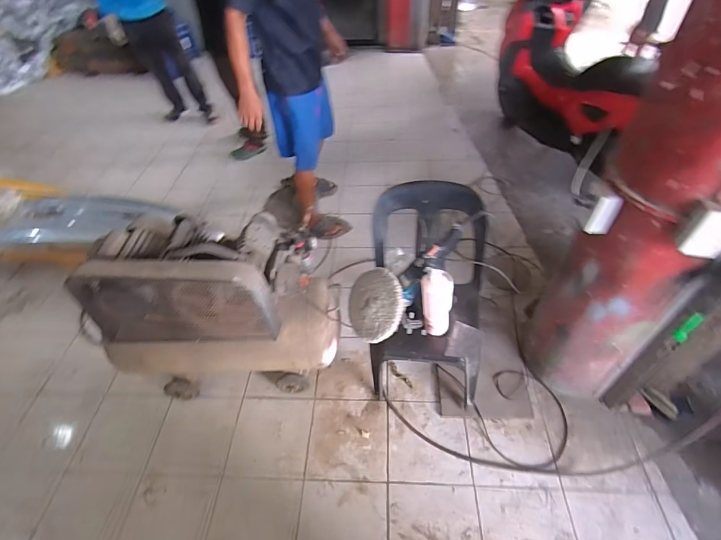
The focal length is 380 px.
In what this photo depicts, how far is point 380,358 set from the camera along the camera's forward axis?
1.32 metres

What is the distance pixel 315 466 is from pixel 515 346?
0.98 meters

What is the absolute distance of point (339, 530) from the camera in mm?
1260

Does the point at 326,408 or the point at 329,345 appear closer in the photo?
the point at 329,345

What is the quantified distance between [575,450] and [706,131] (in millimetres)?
1124

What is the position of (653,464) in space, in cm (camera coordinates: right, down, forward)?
(104.2, 69.4, 136.9)

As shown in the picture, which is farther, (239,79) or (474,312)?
(239,79)

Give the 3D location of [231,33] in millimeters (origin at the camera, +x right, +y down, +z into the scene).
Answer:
(-494, -903, 1459)

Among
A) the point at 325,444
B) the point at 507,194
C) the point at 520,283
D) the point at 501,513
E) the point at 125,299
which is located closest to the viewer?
the point at 125,299

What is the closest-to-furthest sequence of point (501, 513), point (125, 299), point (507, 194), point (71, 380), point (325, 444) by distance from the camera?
point (125, 299), point (501, 513), point (325, 444), point (71, 380), point (507, 194)

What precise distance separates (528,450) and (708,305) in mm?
751

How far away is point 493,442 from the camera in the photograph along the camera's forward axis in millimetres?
1421

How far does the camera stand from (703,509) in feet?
4.24

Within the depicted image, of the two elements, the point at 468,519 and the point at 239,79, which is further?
the point at 239,79

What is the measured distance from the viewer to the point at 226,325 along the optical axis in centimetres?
119.4

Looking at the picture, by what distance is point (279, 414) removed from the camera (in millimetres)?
1507

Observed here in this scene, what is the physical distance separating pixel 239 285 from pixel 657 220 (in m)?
1.06

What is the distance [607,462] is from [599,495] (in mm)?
136

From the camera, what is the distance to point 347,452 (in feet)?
4.65

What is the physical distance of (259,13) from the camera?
4.828 feet

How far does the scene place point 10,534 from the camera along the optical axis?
1260 millimetres

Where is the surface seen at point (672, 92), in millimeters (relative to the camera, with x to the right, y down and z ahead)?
(666, -379, 816)

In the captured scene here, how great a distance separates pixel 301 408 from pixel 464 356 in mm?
691
